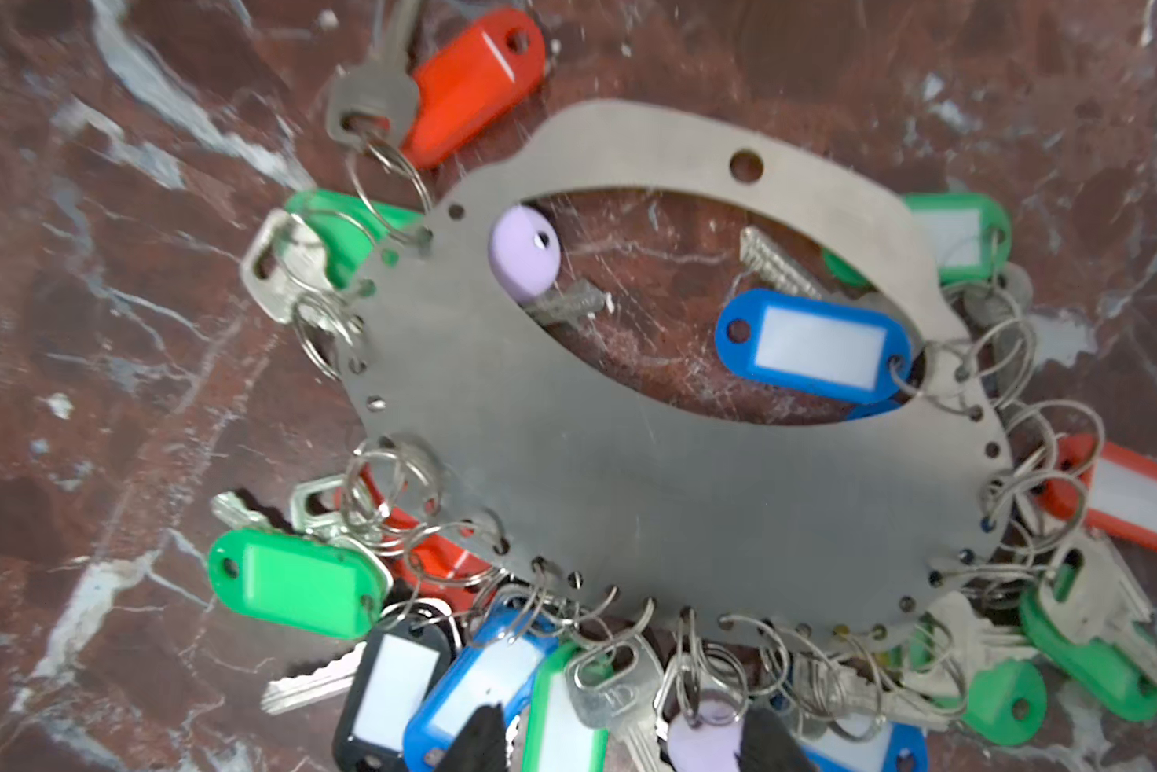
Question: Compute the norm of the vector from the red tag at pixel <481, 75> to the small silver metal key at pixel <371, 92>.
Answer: roughly 3.0 cm

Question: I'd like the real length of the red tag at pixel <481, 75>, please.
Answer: roughly 4.1 cm

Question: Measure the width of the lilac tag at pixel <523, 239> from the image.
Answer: roughly 1.9 cm

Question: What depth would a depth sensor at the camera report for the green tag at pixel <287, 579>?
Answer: roughly 13.7 cm

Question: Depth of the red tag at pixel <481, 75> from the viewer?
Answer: roughly 13.7 cm

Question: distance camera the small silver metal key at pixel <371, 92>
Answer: roughly 14.0 cm

